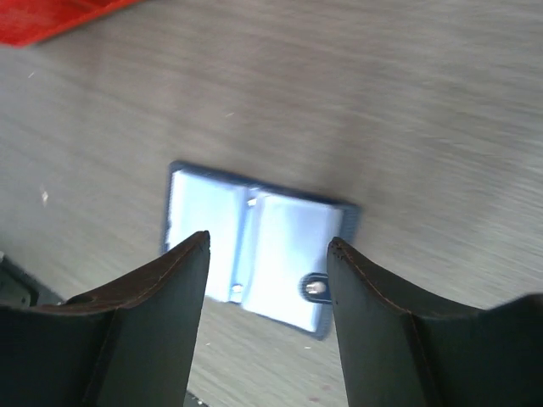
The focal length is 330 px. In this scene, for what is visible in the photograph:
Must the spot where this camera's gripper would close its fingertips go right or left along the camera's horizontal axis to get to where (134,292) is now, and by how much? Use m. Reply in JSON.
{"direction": "left", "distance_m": 0.032}

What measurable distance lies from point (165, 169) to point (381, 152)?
0.178 m

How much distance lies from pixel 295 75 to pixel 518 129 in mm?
140

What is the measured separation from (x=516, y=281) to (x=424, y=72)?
0.449 feet

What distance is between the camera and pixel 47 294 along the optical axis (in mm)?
372

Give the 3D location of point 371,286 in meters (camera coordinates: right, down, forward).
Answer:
(0.026, 0.022, 0.089)

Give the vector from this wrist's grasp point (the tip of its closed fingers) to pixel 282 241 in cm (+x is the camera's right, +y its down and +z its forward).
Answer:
(1.0, 1.0, 9.3)

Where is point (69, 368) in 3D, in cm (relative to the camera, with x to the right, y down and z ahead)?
(-3.3, 2.7, 5.4)

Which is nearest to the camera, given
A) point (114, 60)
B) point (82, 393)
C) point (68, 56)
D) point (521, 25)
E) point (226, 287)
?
point (82, 393)

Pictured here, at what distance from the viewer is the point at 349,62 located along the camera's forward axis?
217 millimetres

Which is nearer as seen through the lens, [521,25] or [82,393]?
[82,393]

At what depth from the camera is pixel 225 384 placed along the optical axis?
0.948 ft

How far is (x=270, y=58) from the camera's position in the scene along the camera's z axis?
0.237 metres

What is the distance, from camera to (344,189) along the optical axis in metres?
0.228

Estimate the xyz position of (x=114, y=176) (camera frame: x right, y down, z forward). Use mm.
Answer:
(-149, -25, 310)

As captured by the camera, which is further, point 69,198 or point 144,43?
point 69,198

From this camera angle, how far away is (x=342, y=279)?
0.117 m

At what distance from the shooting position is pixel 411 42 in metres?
0.201

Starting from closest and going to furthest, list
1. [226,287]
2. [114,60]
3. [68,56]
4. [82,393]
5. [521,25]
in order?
[82,393] → [521,25] → [226,287] → [114,60] → [68,56]

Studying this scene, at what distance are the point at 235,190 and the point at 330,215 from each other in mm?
76

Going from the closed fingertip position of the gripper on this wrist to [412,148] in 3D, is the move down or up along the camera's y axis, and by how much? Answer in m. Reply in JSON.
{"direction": "up", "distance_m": 0.052}

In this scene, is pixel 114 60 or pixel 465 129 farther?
pixel 114 60

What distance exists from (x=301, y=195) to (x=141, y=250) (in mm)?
165

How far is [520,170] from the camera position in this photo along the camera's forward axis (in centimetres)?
18.8

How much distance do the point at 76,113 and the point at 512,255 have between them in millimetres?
374

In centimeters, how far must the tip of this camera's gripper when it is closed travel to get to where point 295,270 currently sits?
9.9

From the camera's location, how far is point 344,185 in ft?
0.747
